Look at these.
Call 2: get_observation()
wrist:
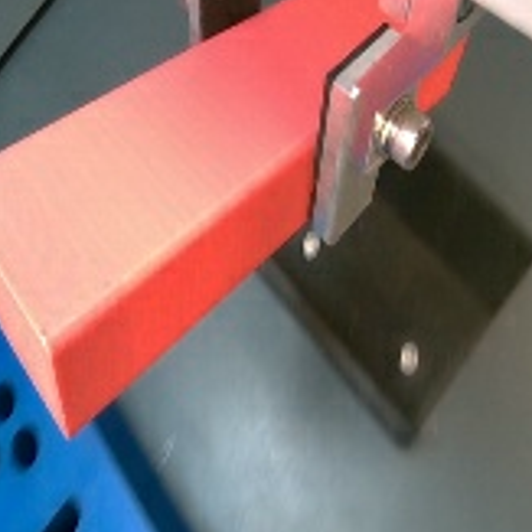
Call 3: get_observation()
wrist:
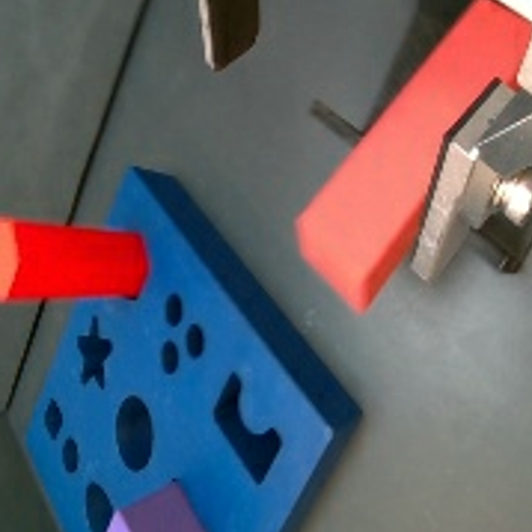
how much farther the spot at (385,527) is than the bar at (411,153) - 90 mm
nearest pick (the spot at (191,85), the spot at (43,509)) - The spot at (191,85)
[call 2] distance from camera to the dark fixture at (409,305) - 300 mm
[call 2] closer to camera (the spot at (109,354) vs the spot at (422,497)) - The spot at (109,354)
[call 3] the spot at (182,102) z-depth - 418 mm
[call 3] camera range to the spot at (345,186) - 220 mm
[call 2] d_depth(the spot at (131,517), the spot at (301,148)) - 137 mm
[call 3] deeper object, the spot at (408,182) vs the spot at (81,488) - The spot at (81,488)
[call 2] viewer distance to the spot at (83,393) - 101 mm
